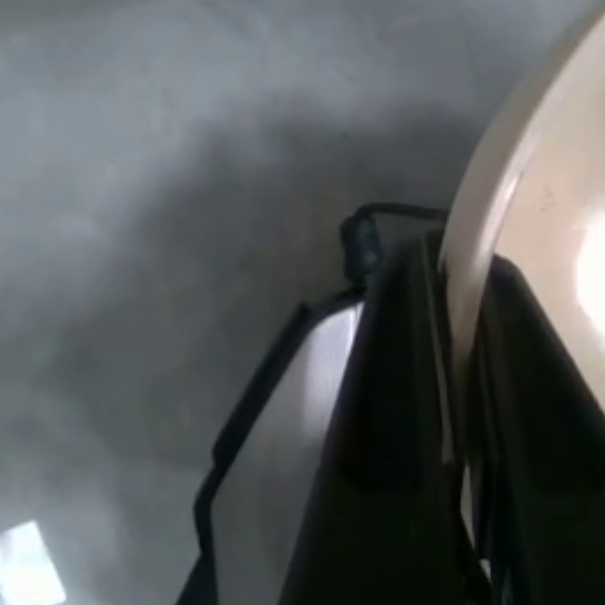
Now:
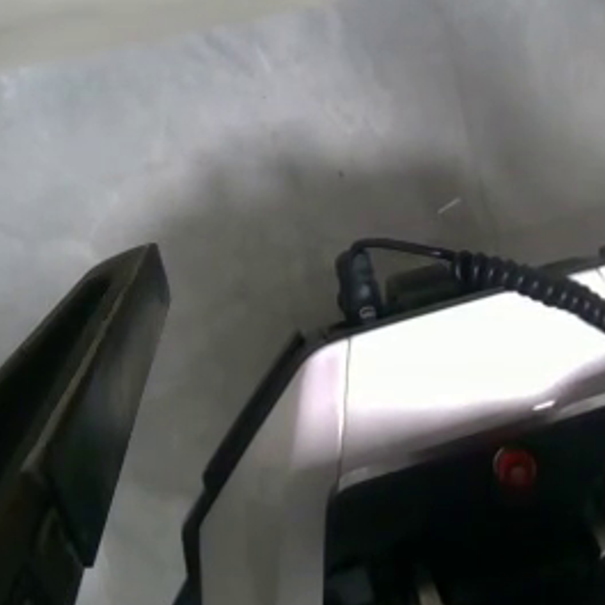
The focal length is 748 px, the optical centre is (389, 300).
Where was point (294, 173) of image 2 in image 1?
[296, 137]
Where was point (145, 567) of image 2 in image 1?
[159, 539]
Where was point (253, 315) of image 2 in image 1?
[259, 285]
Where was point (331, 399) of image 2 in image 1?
[337, 370]
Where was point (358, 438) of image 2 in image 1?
hidden
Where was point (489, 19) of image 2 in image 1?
out of view
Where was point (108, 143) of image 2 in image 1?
[105, 113]
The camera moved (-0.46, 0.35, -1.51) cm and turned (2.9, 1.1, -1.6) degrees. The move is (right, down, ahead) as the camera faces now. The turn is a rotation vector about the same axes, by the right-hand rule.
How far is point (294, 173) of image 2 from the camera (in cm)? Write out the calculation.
In image 1: (296, 137)
Lens distortion: small
Without the rotation = (296, 137) rotated by (-2.9, -1.1, 1.6) degrees = (286, 173)
Parallax in x = 286 - 294 = -8 px, too small to triangulate
Depth by eye: about 67.4 cm
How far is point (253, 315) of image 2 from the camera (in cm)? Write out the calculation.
In image 1: (259, 285)
Lens distortion: small
Without the rotation = (259, 285) rotated by (-2.9, -1.1, 1.6) degrees = (244, 319)
Parallax in x = 244 - 253 = -9 px, too small to triangulate
Depth by eye: about 69.0 cm
